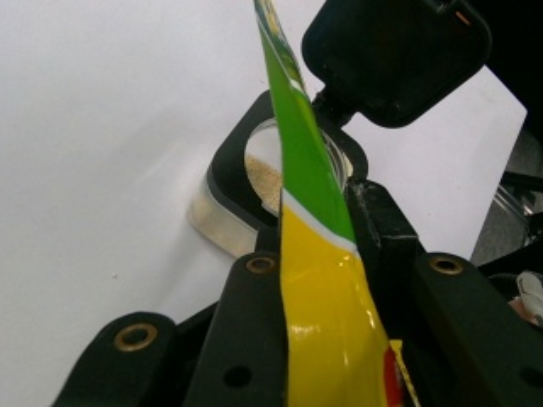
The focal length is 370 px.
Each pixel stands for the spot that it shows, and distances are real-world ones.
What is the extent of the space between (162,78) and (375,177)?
0.186 m

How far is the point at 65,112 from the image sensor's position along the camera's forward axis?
237 millimetres

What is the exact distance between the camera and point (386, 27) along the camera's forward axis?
16.5 cm

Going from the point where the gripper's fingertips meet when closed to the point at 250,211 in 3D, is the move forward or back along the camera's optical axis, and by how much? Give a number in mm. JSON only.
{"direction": "forward", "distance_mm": 64}

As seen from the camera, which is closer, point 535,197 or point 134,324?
point 134,324

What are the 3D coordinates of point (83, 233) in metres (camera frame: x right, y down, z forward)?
(-0.110, 0.017, 0.222)

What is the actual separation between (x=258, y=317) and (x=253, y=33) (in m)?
0.291

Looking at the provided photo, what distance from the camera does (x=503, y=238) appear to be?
1.301 meters

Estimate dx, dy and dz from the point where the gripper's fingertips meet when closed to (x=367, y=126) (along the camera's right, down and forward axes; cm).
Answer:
(6.9, -7.1, 21.3)

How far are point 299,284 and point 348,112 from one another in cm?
16.0

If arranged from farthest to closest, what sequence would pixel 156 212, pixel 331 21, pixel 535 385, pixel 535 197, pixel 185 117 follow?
pixel 535 197 → pixel 185 117 → pixel 156 212 → pixel 331 21 → pixel 535 385

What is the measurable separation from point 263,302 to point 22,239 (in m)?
0.196

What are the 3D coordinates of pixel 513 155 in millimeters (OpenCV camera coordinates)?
(947, -189, 1379)

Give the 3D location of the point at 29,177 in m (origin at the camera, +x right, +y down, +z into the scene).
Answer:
(-0.139, -0.015, 0.220)

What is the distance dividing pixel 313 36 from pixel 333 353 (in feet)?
0.541

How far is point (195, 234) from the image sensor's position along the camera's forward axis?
0.246m

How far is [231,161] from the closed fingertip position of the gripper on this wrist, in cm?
7.9

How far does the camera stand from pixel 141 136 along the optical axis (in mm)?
250

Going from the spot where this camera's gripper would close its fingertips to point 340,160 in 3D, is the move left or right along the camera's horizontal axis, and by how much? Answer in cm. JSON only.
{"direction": "right", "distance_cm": 2.1}

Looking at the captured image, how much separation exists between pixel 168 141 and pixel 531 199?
62.73 inches

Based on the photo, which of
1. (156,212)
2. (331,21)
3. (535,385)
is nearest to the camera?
(535,385)

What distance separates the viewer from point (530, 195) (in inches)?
55.23

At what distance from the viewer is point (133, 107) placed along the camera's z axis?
9.99 inches

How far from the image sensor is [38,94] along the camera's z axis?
235mm

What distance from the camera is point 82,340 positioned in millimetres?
207

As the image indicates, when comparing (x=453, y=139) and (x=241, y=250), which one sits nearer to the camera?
(x=241, y=250)

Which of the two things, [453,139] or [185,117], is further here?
[453,139]
